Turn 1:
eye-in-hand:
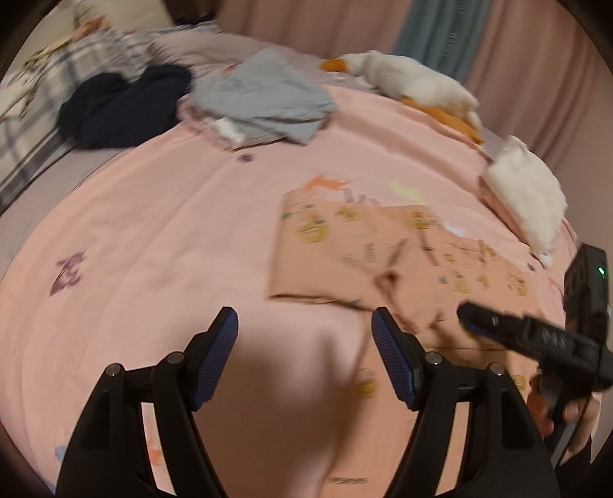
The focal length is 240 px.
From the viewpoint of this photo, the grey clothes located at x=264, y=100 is 0.364 metres away.
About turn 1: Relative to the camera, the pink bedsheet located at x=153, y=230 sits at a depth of 0.208 metres.
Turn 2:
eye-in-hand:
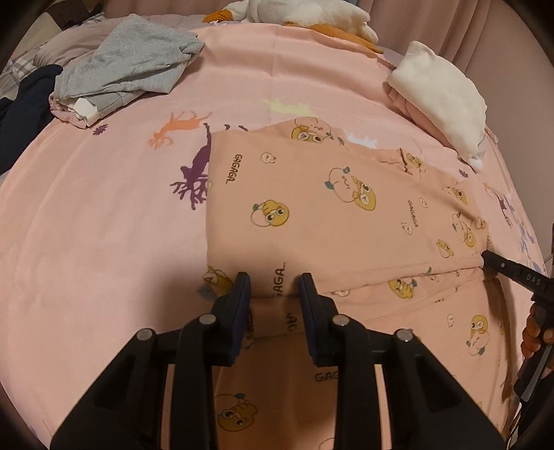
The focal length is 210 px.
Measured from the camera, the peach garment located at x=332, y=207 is 0.157 metres away.
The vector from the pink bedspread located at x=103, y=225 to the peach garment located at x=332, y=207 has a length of 0.180 metres.
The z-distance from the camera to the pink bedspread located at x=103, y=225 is 0.122 metres.
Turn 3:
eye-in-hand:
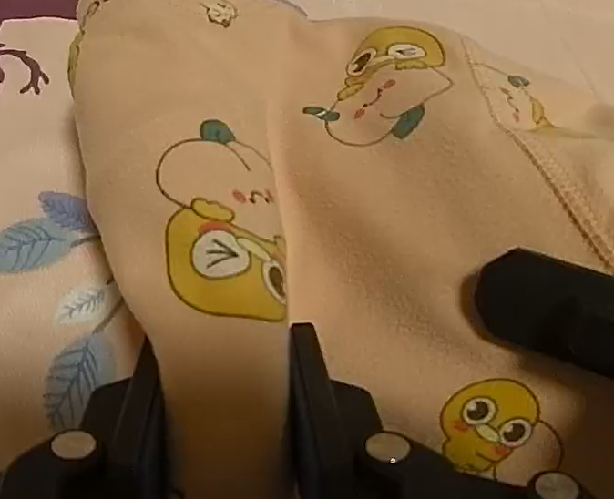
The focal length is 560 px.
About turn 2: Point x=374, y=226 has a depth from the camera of 0.157 metres.
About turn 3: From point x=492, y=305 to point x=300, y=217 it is 0.052 metres.
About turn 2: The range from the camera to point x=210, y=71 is 0.308 metres.
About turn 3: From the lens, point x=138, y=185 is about 0.110 metres away.
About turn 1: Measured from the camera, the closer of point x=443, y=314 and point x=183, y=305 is point x=183, y=305.
